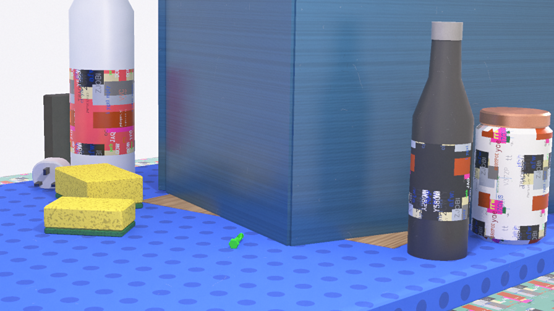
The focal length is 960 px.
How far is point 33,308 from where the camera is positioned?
0.771 metres

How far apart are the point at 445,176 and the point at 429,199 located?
2.8 centimetres

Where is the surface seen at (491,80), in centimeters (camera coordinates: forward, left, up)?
(108.8, -24.3, 8.5)

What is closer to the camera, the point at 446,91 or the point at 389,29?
the point at 446,91

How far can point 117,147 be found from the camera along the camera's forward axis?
1.298 metres

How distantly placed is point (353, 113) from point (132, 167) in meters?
0.433

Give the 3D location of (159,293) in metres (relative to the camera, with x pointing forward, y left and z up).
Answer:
(0.818, 0.100, -0.118)

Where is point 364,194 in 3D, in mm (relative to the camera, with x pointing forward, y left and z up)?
(1022, -93, -42)

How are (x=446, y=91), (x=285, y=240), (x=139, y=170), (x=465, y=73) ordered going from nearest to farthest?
(x=446, y=91) → (x=285, y=240) → (x=465, y=73) → (x=139, y=170)

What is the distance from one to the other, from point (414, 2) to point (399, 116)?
122 mm

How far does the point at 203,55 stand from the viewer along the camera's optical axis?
1.128 metres

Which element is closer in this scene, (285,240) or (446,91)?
(446,91)

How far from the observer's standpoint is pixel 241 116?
3.461ft

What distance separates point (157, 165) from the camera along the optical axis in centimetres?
146.4

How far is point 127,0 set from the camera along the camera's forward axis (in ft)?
4.249

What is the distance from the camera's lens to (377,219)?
1035mm

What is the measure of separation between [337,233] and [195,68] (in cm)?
28.4

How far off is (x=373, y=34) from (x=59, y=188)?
448mm

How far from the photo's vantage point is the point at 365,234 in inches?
40.56

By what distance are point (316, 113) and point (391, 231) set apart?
0.166 m

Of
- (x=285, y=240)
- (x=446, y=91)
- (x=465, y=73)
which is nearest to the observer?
(x=446, y=91)

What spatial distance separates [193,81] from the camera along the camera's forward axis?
1.156m
